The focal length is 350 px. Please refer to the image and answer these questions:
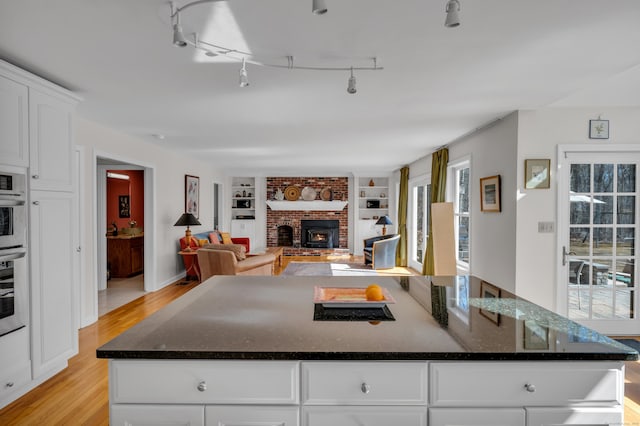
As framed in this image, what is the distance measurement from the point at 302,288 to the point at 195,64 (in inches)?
66.4

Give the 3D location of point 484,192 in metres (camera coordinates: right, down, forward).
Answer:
(1.96, -0.24, 4.21)

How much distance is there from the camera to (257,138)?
502cm

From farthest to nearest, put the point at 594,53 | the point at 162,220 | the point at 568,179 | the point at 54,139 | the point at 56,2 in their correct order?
the point at 162,220 → the point at 568,179 → the point at 54,139 → the point at 594,53 → the point at 56,2

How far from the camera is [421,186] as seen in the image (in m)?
7.69

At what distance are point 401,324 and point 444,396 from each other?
0.30m

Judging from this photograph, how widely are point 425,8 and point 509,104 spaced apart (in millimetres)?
2065

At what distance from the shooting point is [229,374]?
121 centimetres

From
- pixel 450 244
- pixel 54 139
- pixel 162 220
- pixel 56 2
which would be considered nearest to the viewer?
pixel 56 2

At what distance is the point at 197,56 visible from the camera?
2.29 metres

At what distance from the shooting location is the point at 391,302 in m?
1.67

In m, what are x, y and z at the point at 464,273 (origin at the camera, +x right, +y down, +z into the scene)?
(2.06, 0.86, 5.03)

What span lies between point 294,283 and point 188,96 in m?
2.02

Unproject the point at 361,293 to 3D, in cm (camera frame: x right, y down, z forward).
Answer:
(22, 43, 187)

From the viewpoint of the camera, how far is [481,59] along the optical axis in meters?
2.34

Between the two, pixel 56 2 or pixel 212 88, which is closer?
pixel 56 2

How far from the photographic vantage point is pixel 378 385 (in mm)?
1203

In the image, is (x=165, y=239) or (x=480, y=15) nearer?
(x=480, y=15)

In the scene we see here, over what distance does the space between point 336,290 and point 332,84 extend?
1680 mm

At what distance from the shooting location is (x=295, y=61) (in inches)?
92.5

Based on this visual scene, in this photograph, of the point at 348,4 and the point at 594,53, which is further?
the point at 594,53

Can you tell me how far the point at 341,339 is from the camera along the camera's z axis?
1.27 meters

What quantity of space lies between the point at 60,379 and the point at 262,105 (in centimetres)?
281
